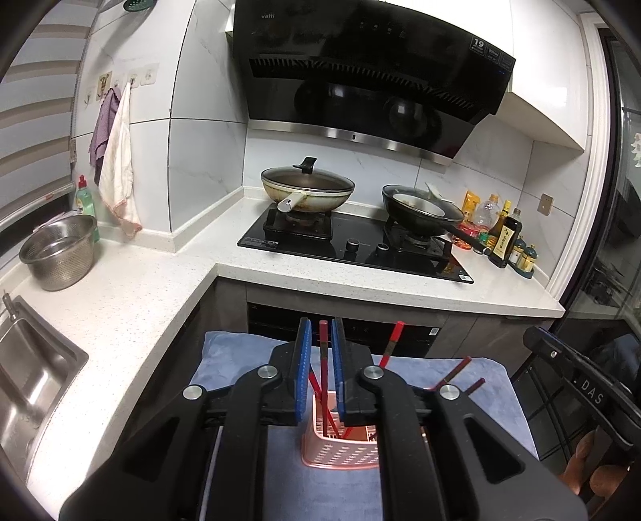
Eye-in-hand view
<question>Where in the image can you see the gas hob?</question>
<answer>(352, 248)</answer>
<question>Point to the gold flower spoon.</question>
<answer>no gold flower spoon in view</answer>
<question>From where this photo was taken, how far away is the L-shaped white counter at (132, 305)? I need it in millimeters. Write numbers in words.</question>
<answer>three hundred ninety-two millimetres</answer>
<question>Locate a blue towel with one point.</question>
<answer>(240, 353)</answer>
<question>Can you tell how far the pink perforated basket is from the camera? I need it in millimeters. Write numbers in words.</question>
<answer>two hundred twenty-three millimetres</answer>
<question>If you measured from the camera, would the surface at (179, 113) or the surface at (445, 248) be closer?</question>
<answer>the surface at (179, 113)</answer>
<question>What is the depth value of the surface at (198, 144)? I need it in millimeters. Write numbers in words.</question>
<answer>six hundred millimetres</answer>
